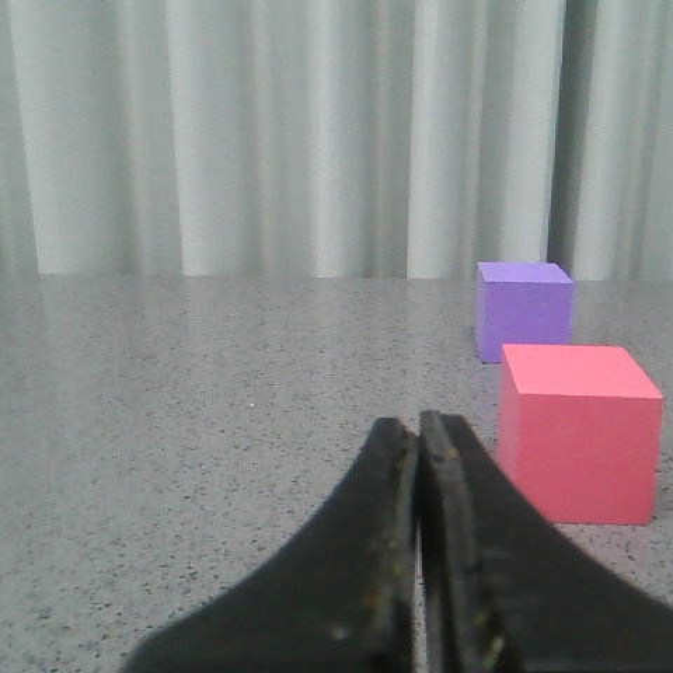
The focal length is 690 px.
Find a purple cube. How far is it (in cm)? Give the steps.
Pixel: (525, 297)
Opposite edges: (477, 312), (571, 312)
Size in pixels = 571 − 477 = 94 px
Actual size ≈ 6.4 cm
Distance from the camera = focal length × actual size ÷ size in pixels = 690 × 6.4 ÷ 94 = 47.0 cm
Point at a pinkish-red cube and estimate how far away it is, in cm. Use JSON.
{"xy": [581, 407], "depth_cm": 28.9}
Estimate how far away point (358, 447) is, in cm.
36.5
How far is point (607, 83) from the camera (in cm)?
64.9
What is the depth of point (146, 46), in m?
0.658
